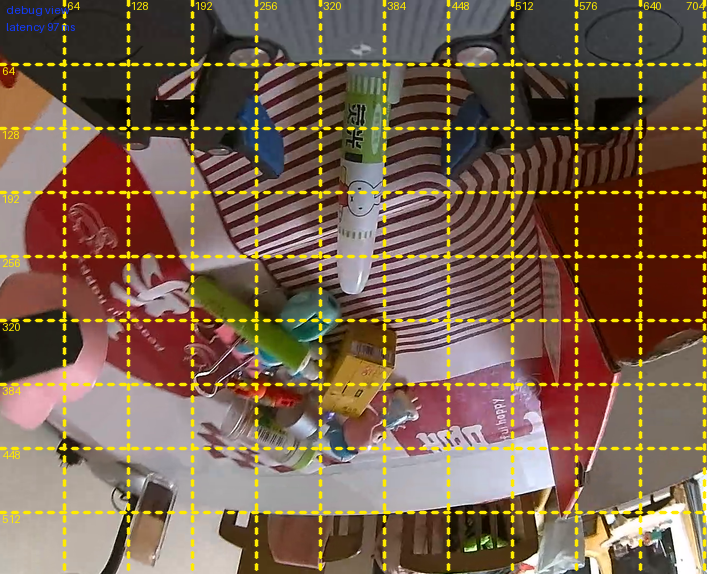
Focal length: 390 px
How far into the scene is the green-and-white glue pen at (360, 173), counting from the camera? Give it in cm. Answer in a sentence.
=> The green-and-white glue pen at (360, 173) lies at roughly 14.7 centimetres from the camera.
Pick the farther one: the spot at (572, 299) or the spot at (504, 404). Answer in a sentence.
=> Comparing how far the spot at (572, 299) and the spot at (504, 404) are from the camera, the farther is the spot at (504, 404).
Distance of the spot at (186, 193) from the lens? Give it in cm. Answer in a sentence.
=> In this image, the depth of the spot at (186, 193) is roughly 18.9 centimetres.
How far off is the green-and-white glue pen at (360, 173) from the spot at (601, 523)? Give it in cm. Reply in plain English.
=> Straight-line distance, the spot at (601, 523) to the green-and-white glue pen at (360, 173): 459.6 centimetres.
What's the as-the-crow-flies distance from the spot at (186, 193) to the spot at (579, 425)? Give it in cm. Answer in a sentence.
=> Measured in 3D, the distance from the spot at (186, 193) to the spot at (579, 425) is 23.1 centimetres.
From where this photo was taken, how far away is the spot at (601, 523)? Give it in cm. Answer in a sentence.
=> The depth of the spot at (601, 523) is 290.2 centimetres.
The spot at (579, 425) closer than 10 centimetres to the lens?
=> no
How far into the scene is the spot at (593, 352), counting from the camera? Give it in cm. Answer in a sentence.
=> The spot at (593, 352) is at a depth of 11.5 centimetres.
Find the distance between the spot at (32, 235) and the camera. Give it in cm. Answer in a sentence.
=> The distance between the camera and the spot at (32, 235) comes out to 22.4 centimetres.
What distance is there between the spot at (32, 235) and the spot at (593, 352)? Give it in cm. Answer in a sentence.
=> The spot at (32, 235) and the spot at (593, 352) sit about 35.8 centimetres from each other.
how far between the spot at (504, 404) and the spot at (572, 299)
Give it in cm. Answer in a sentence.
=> The spot at (504, 404) and the spot at (572, 299) are 19.5 centimetres apart.
